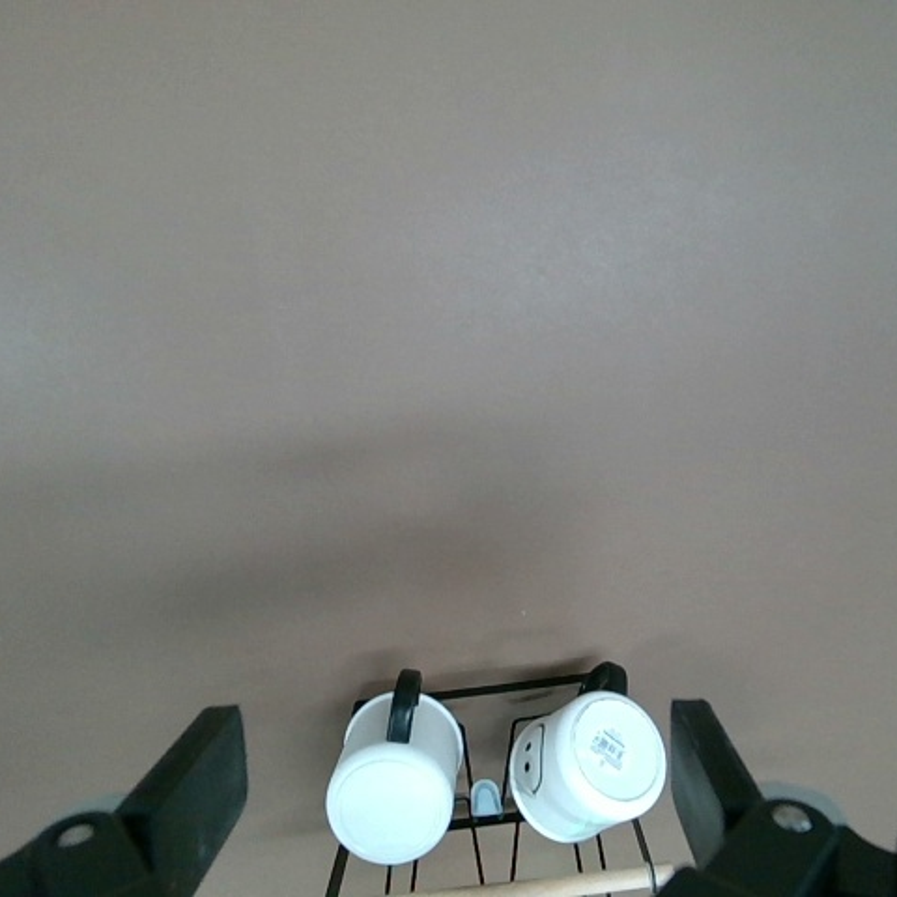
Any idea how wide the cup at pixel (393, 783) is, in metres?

0.084

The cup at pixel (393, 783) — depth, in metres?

0.479

